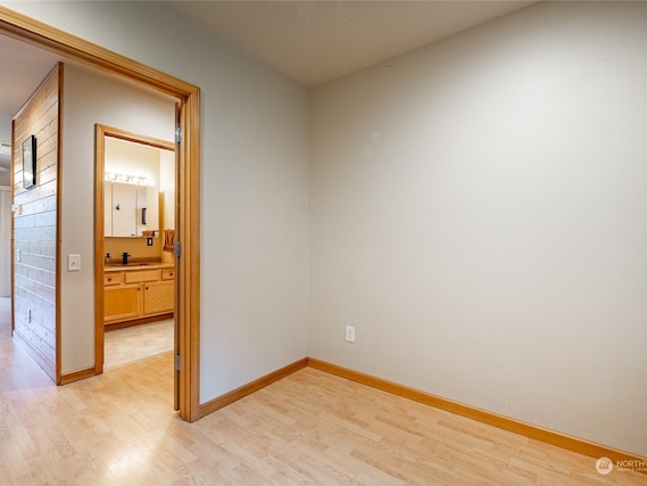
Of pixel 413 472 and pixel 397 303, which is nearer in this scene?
pixel 413 472

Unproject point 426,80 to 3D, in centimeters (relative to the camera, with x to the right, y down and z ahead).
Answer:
(74, -117, 225)

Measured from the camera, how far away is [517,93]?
1923mm

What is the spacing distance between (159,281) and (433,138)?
402cm

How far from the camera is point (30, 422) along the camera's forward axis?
1.93m

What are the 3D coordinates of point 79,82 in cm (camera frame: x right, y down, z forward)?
(-216, -142, 267)

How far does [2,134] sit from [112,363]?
13.5 ft

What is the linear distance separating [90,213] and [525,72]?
3503 millimetres

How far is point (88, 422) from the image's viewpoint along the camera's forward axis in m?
1.94

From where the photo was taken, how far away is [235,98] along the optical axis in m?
2.26

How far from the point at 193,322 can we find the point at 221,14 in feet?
6.41

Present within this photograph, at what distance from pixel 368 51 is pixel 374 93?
0.30 meters

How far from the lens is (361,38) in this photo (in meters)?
2.15

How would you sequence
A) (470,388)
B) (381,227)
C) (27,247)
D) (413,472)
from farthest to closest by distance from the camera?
(27,247) → (381,227) → (470,388) → (413,472)

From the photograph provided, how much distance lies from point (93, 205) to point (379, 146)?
258 centimetres

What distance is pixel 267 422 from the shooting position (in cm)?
198

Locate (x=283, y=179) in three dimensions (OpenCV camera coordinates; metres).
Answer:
(-0.35, -0.56, 2.69)

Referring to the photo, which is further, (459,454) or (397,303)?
(397,303)

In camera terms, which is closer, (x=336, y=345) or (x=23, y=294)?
(x=336, y=345)

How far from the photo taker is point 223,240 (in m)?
2.19

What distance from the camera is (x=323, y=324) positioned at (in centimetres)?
286

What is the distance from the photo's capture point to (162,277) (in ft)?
14.5

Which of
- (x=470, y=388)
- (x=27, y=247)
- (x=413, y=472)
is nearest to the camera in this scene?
(x=413, y=472)
